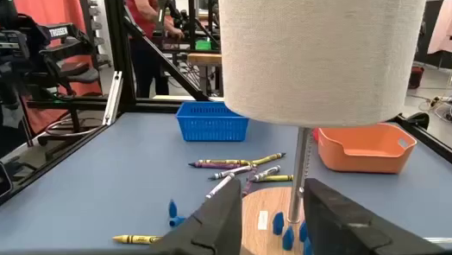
Question: I want to add a text label beside the purple crayon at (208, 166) on its side away from the gripper. Should it go to the left or right of the purple crayon?
[a] left
[b] right
Answer: a

Question: Annotating this image, I draw a line starting at the purple crayon and ending at the gripper. Does it head right or left?
[a] right
[b] left
Answer: a

